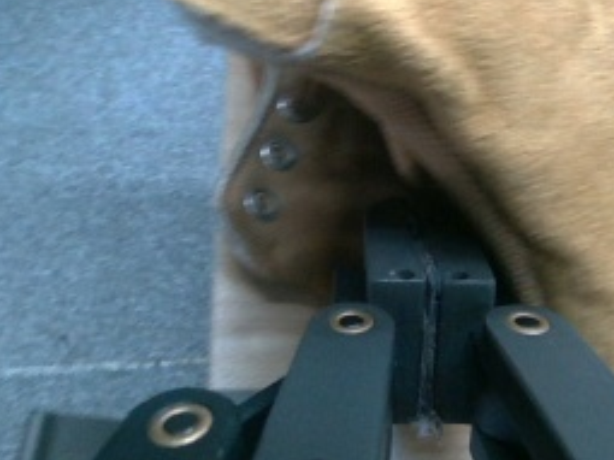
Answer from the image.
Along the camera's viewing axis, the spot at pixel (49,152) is 894 mm out.
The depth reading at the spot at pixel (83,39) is 1027 mm.
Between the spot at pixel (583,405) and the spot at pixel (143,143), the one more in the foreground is the spot at pixel (583,405).
